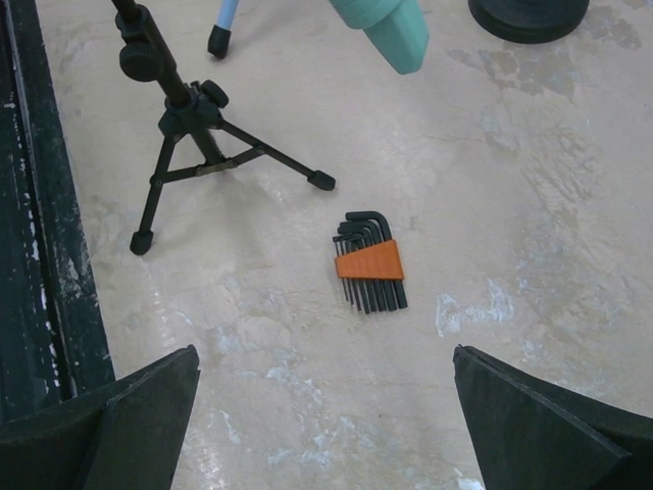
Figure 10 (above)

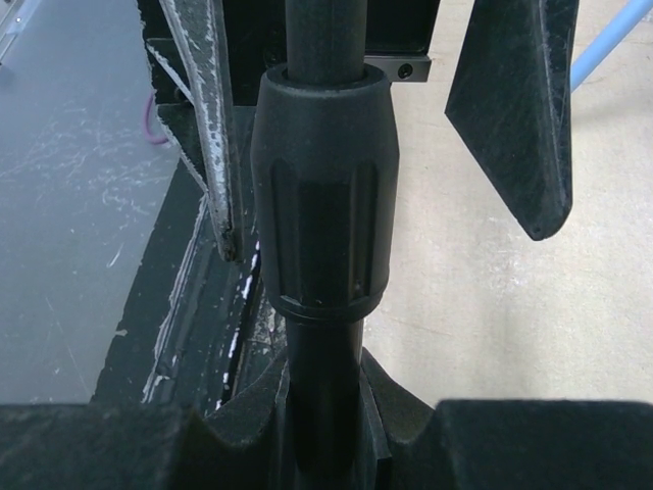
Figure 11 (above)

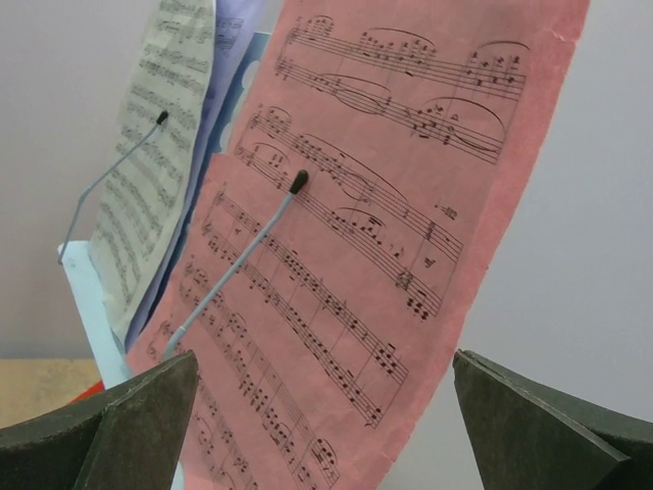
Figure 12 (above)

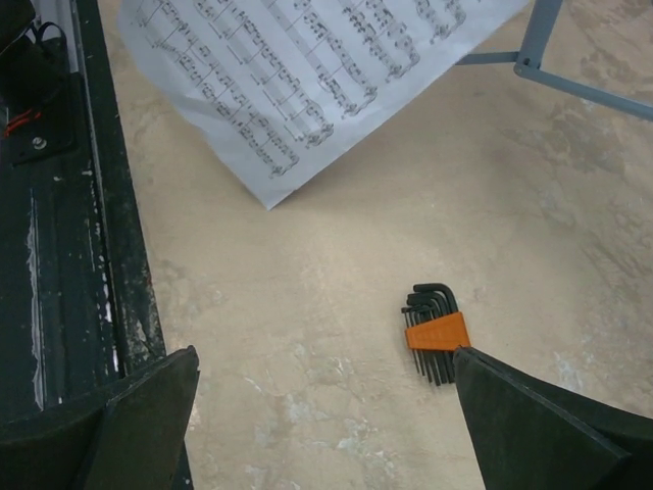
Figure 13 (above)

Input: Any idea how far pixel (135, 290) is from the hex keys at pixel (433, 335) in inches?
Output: 10.3 inches
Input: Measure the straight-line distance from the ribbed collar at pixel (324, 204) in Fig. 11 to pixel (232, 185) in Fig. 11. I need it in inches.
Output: 1.4 inches
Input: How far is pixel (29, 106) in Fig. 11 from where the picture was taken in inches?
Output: 22.8 inches
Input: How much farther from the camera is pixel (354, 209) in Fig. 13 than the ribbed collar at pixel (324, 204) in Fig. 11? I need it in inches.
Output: 13.7 inches
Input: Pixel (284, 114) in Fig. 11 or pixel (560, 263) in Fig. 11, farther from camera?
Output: pixel (560, 263) in Fig. 11
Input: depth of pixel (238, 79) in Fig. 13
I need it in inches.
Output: 14.3 inches
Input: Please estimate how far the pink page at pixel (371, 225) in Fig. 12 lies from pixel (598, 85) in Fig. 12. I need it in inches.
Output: 16.6 inches
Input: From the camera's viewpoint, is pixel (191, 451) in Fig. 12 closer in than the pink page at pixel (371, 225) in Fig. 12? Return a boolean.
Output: false
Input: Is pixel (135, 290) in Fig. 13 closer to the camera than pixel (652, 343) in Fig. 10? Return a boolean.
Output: false
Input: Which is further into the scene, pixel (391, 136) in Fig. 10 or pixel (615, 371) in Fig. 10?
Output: pixel (391, 136) in Fig. 10
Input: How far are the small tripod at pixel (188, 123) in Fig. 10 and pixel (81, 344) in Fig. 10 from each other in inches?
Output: 7.5 inches
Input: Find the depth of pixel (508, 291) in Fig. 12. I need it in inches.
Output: 21.0 inches
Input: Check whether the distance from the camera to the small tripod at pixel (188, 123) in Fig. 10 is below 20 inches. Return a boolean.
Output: true
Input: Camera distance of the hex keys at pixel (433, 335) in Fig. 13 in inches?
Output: 13.1 inches
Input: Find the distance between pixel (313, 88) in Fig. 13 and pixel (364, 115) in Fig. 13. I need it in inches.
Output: 1.8 inches
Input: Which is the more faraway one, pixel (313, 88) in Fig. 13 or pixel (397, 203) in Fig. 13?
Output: pixel (397, 203) in Fig. 13
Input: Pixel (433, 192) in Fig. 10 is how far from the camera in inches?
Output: 14.2 inches
